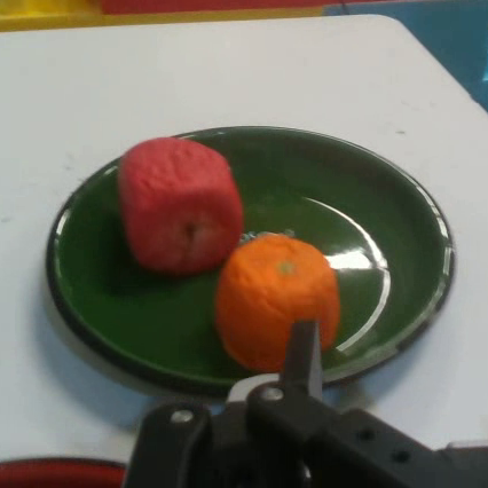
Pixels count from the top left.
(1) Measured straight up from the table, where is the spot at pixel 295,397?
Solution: roughly 7.1 inches
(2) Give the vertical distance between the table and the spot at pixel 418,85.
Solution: roughly 0.0 inches
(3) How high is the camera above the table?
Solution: roughly 11.4 inches
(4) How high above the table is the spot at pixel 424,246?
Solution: roughly 1.0 inches
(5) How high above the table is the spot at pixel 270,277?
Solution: roughly 2.0 inches
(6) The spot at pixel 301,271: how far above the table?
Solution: roughly 2.0 inches
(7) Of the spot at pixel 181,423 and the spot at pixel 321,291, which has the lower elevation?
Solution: the spot at pixel 321,291
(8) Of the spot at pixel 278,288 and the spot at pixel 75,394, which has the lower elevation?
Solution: the spot at pixel 75,394
